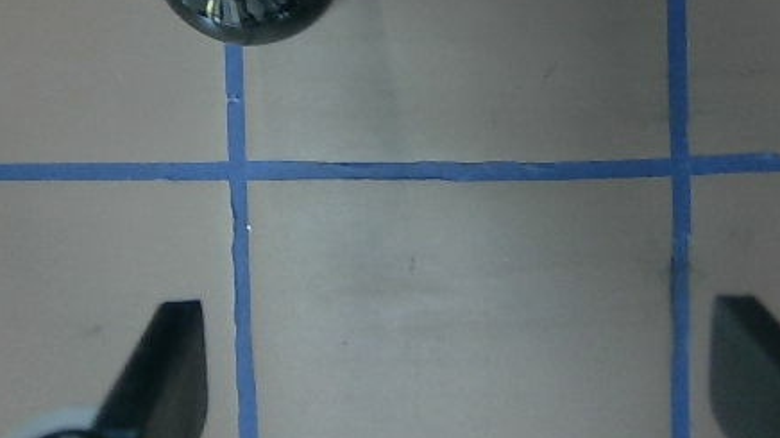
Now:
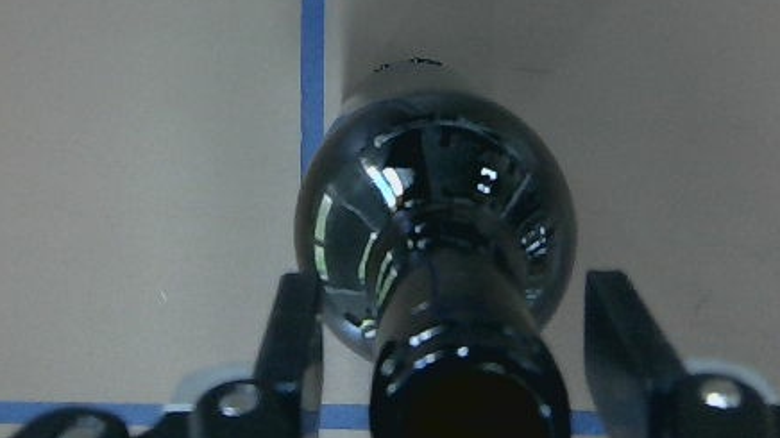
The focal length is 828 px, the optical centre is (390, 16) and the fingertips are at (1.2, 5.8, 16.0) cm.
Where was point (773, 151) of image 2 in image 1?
out of view
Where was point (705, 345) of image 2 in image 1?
[552, 109]
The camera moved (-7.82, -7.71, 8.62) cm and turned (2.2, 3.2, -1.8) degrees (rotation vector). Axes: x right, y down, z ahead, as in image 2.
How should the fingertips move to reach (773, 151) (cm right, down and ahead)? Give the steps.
Match in image 1: out of view, so can't triangulate
Depth: about 36.4 cm
Right of the camera = (x - centre x) * depth / focal length = (773 - 390) * 36.4 / 828 = 16.8 cm
Down from the camera = (y - centre y) * depth / focal length = (151 - 16) * 36.4 / 828 = 5.9 cm
From the fingertips = (right, down, depth) - fingertips = (16.8, 5.9, 36.4) - (1.2, 5.8, 16.0) = (15.6, 0.1, 20.4) cm
Between the fingers? no
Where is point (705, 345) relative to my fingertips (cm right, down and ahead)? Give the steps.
Match in image 1: (552, 109)
Lens distortion: small
Without the rotation = (552, 109) rotated by (-2.2, -3.2, 1.8) degrees = (502, 145)
Shift in x = 502 - 705 = -203 px
Pixels from centre = 502 - 390 = 112 px
Depth = (focal length * move right - pixels from centre * move ahead) / shift = (828 * (-7.82) - 112 * 8.62) / (-203) = (-6474.96 - 965.44) / (-203) = -7440.4 / (-203) = 36.7 cm
Right of the camera = (x - centre x) * depth / focal length = (705 - 390) * 36.7 / 828 = 14.0 cm
Down from the camera = (y - centre y) * depth / focal length = (345 - 16) * 36.7 / 828 = 14.6 cm
From the fingertips = (right, down, depth) - fingertips = (14.0, 14.6, 36.7) - (1.2, 5.8, 16.0) = (12.8, 8.8, 20.7) cm
Between the fingers? no
